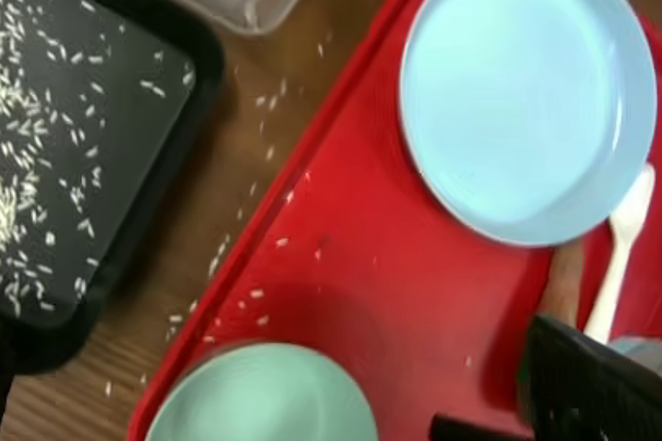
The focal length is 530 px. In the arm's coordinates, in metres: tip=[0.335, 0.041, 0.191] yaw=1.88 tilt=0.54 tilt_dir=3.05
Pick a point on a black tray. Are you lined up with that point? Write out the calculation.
Black tray: at (146, 209)
Where the gripper would land: (178, 227)
Gap right in the image ≈ -0.018 m
Gap up in the image ≈ 0.010 m
Image right, in the arm's axes = (cos(yaw), sin(yaw)) = (cos(1.88), sin(1.88)) = (-0.304, 0.953)
Image up, in the arm's axes = (-sin(yaw), cos(yaw)) = (-0.953, -0.304)
Move = gap right * image right + gap up * image up = -0.018 * (-0.304, 0.953) + 0.010 * (-0.953, -0.304) = (-0.004, -0.020) m
Target = tip + move = (0.335, 0.041) + (-0.004, -0.020) = (0.331, 0.021) m
Length of the move = sqrt((-0.004)^2 + (-0.020)^2) = 0.02040 m
Lined up (within 0.02 m)? 0.02040 >= 0.02, so no
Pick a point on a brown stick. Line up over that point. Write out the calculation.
Brown stick: at (559, 288)
Where the gripper would land: (178, 227)
Gap right in the image ≈ 0.237 m
Gap up in the image ≈ -0.040 m
Image right, in the arm's axes = (cos(yaw), sin(yaw)) = (cos(1.88), sin(1.88)) = (-0.304, 0.953)
Image up, in the arm's axes = (-sin(yaw), cos(yaw)) = (-0.953, -0.304)
Move = gap right * image right + gap up * image up = 0.237 * (-0.304, 0.953) + (-0.040) * (-0.953, -0.304) = (-0.034, 0.238) m
Target = tip + move = (0.335, 0.041) + (-0.034, 0.238) = (0.301, 0.279) m
Length of the move = sqrt((-0.034)^2 + 0.238^2) = 0.240 m
Lined up already (within 0.02 m)? 0.240 >= 0.02, so no
